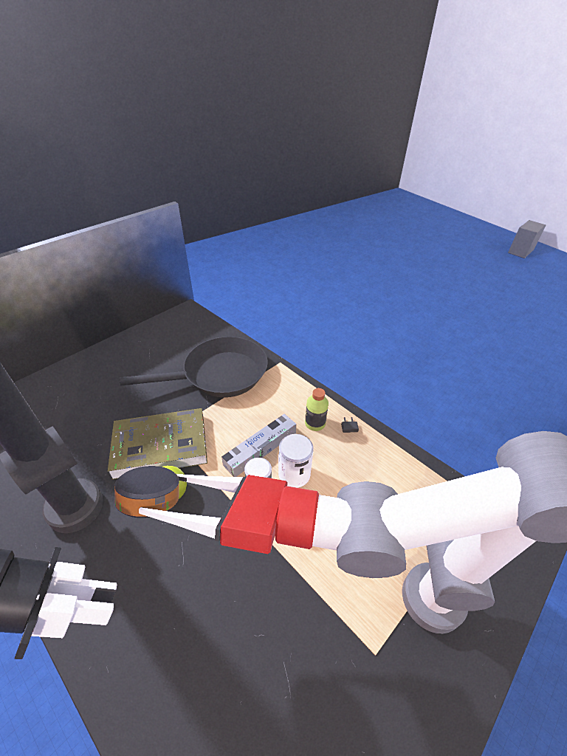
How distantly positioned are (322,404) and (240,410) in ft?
0.769

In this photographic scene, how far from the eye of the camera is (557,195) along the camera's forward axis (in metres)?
3.141

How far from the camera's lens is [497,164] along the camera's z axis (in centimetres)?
341.6

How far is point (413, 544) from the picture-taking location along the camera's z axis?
459 mm

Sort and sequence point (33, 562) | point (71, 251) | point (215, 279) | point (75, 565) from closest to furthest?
point (33, 562), point (75, 565), point (71, 251), point (215, 279)

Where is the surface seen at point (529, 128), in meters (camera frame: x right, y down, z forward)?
(1.994, -2.018, 3.118)

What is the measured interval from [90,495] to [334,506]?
1.909 feet

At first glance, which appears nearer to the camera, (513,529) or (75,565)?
(75,565)

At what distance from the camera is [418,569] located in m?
0.718

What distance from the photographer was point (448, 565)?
0.581 m

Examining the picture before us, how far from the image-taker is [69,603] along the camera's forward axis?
339 mm

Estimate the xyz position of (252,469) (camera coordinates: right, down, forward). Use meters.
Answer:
(-0.061, 0.179, 0.750)

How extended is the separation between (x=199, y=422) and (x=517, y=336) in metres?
2.238

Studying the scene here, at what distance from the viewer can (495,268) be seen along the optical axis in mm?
3025

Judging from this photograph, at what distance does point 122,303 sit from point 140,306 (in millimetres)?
68

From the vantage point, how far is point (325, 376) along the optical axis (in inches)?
83.10

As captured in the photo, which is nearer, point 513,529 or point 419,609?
point 513,529
